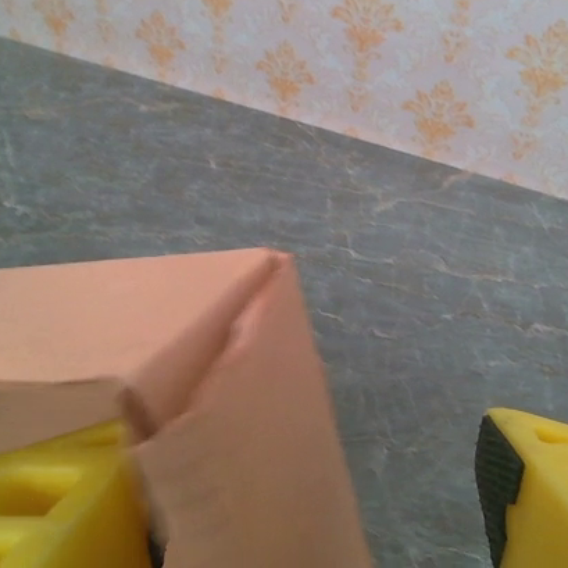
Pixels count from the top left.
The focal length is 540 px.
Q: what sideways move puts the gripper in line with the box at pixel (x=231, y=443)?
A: 1.2 cm left
